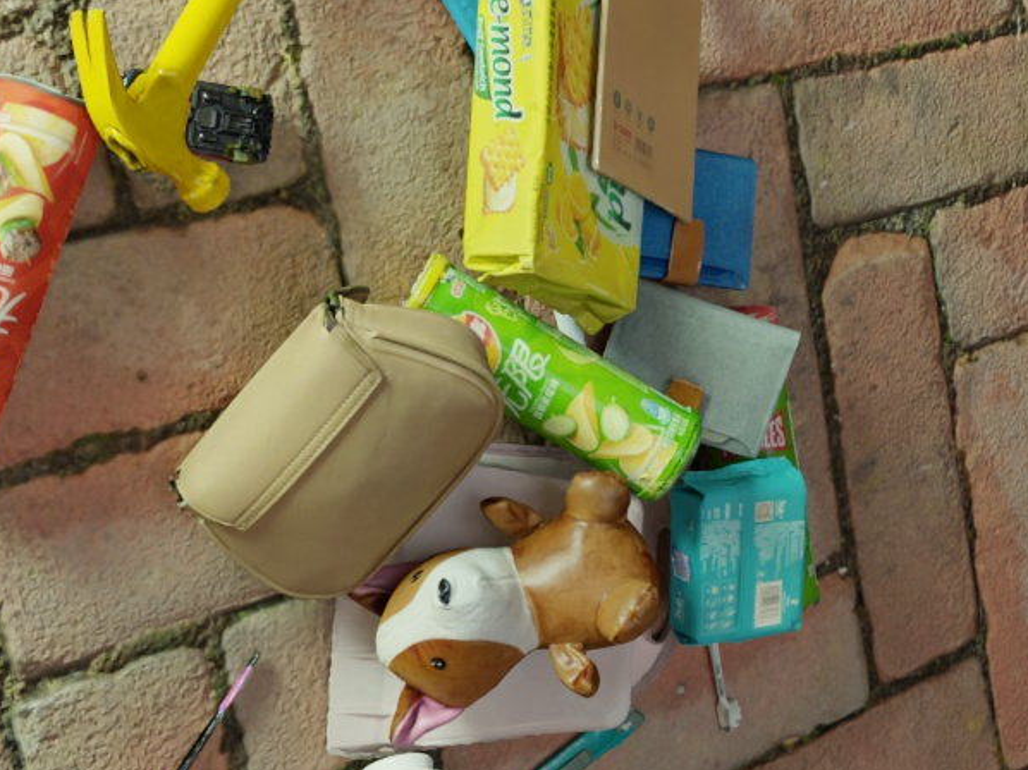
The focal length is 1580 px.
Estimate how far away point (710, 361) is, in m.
1.12
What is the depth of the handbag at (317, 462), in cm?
98.9
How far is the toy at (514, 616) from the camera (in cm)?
101.3
